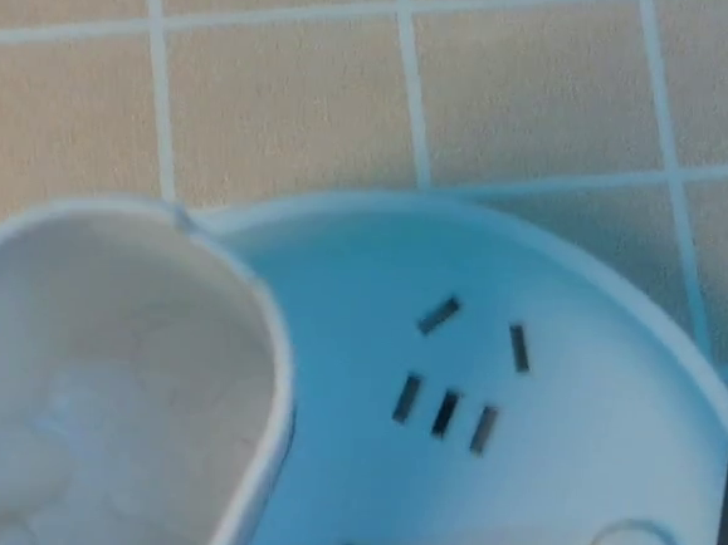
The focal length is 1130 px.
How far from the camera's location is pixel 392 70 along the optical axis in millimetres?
216

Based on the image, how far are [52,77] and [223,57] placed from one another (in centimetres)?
3.2

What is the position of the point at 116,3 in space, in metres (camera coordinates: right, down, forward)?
(-0.047, -0.052, 0.216)

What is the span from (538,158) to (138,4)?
8.2 cm

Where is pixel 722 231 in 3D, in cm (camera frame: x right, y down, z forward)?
(6.7, -0.8, 21.2)

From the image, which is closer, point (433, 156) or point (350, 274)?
point (350, 274)

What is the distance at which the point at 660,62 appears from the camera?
21.8 cm

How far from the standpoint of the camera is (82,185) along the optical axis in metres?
0.210

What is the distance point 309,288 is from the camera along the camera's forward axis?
178mm

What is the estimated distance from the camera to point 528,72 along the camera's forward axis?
0.710ft

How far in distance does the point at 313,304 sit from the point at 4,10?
90 millimetres

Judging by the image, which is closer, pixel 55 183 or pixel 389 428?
pixel 389 428

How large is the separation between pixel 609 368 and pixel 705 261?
47 mm

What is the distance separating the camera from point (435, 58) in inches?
8.51

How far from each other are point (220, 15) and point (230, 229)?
0.055m

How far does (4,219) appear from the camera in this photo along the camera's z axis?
20.9 cm

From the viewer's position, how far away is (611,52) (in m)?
0.217

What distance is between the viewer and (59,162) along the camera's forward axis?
8.29 inches

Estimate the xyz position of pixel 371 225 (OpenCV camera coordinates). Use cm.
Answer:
(0.1, -0.8, 18.1)

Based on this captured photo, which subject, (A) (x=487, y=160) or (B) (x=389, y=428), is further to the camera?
(A) (x=487, y=160)

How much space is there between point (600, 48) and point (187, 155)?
82 millimetres
